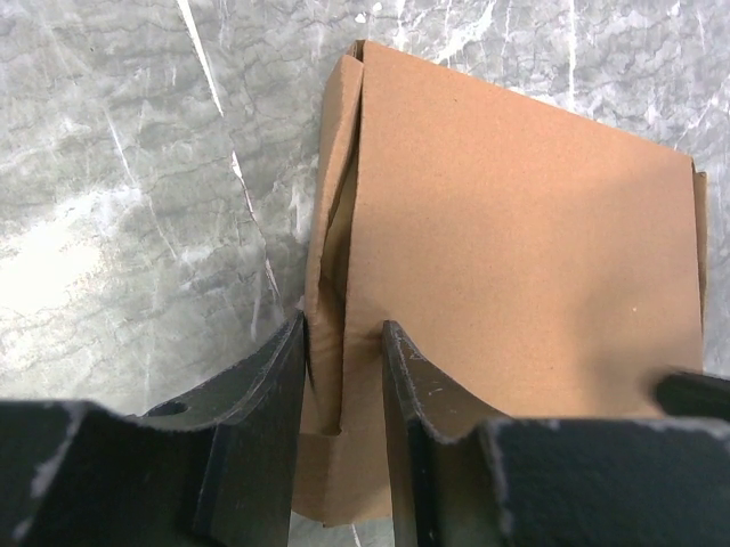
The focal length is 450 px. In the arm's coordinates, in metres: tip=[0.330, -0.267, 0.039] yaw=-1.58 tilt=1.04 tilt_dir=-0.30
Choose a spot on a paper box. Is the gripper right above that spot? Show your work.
Paper box: pixel (522, 233)
Where the gripper would land: (345, 329)
Error right in the picture ≈ 0.073 m
Error up in the picture ≈ 0.039 m
Picture right, in the arm's axes = (cos(yaw), sin(yaw)) = (cos(-1.58), sin(-1.58)) = (-0.009, -1.000)
Picture up, in the arm's axes = (-sin(yaw), cos(yaw)) = (1.000, -0.009)
Move = error right · picture right + error up · picture up = 0.073 · (-0.009, -1.000) + 0.039 · (1.000, -0.009) = (0.038, -0.073) m
Target = tip + move = (0.330, -0.267) + (0.038, -0.073) = (0.368, -0.340) m
Distance to move = √(0.038² + (-0.073)²) = 0.082 m
Lined up (within 0.02 m)? 0.082 ≥ 0.02, so no
